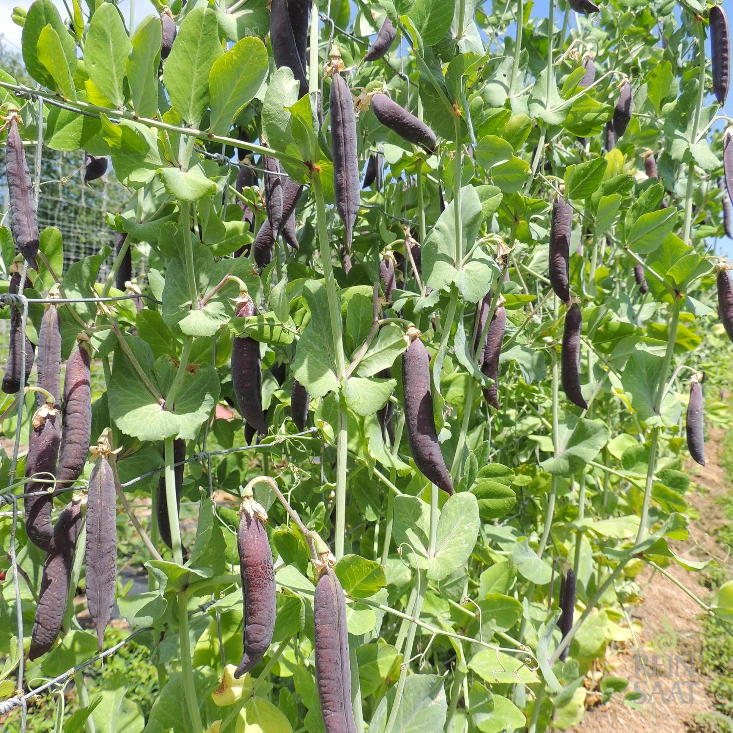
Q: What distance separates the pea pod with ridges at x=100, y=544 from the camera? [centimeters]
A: That's 34.5 centimeters.
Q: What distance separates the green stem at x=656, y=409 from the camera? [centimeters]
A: That's 50.1 centimeters.
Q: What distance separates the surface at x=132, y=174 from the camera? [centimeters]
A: That's 36.5 centimeters.
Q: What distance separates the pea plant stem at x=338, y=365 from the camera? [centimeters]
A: That's 37.8 centimeters.
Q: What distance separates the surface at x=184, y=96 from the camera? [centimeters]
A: That's 35.6 centimeters.
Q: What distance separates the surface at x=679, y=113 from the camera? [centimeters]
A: That's 53.7 centimeters.
